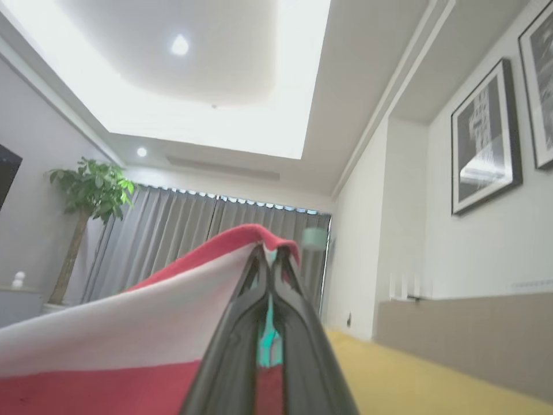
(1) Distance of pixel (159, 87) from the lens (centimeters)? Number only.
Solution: 255.7
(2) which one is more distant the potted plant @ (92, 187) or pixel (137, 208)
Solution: pixel (137, 208)
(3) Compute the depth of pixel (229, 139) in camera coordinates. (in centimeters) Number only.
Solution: 311.9
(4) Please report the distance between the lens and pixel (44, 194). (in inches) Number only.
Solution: 106.6
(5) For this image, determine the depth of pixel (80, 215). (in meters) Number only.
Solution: 2.997
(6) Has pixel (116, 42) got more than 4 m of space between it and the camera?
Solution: nope
